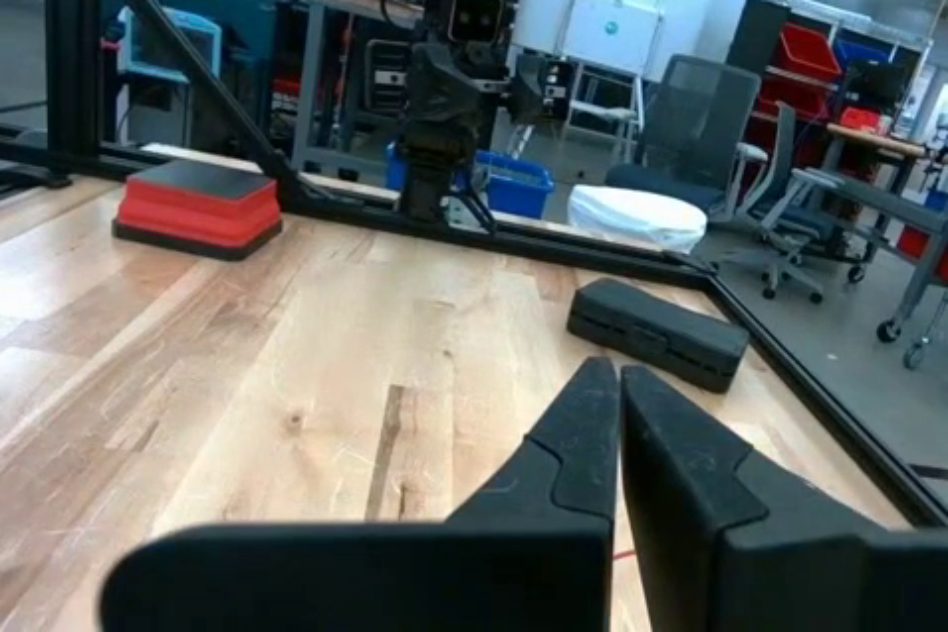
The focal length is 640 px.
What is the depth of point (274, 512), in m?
0.311
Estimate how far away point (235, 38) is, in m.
2.280
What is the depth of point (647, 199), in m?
2.044
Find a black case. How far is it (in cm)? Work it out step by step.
Pixel: (627, 321)
Edges: (573, 301), (738, 364)
Apparent size = √((738 - 573)² + (364 - 301)²) = 177 px
Real size ≈ 15.5 cm
Distance from the camera = focal length × real size / apparent size = 640 × 15.5 / 177 = 56.0 cm
